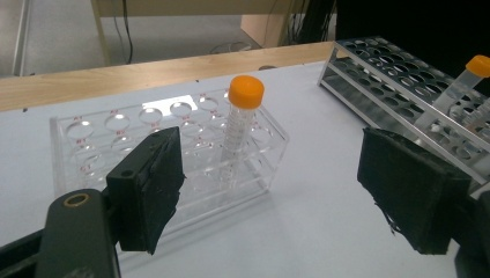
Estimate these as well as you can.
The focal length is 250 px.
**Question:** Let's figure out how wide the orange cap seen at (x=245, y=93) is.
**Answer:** roughly 0.020 m

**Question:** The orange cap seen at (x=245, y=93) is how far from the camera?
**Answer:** roughly 0.147 m

